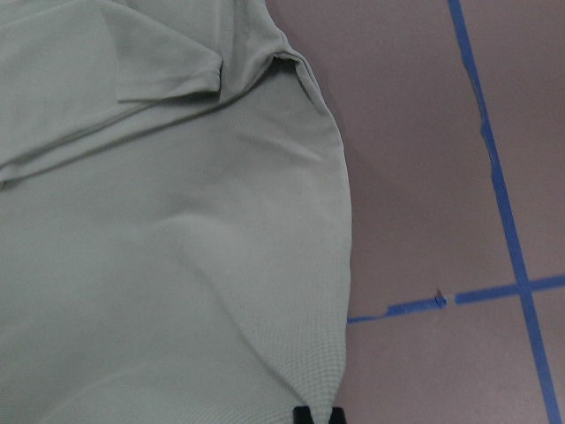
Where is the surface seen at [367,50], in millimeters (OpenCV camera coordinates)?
(79, -151, 386)

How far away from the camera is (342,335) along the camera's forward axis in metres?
0.221

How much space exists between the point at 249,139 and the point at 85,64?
209 millimetres

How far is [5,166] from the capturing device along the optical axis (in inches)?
18.36

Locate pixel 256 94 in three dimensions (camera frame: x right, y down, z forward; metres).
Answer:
(-0.027, -0.115, 0.404)

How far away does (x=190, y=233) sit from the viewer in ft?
1.312

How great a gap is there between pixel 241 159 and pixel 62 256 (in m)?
0.227

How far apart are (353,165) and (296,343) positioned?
0.709ft

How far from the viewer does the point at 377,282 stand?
381mm

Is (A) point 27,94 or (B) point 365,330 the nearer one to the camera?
(B) point 365,330

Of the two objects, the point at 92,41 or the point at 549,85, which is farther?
the point at 92,41

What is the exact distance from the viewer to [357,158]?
0.386 m

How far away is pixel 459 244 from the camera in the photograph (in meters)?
0.367

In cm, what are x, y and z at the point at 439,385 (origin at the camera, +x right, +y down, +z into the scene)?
(14.0, 15.8, 36.7)

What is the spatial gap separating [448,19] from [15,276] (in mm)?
520

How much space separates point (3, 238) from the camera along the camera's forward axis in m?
0.464

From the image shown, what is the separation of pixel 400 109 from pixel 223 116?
171mm

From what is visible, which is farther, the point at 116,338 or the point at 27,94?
the point at 27,94

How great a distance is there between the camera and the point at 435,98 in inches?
14.69

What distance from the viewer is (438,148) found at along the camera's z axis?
0.372m

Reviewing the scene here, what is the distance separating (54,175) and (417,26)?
40.8 centimetres
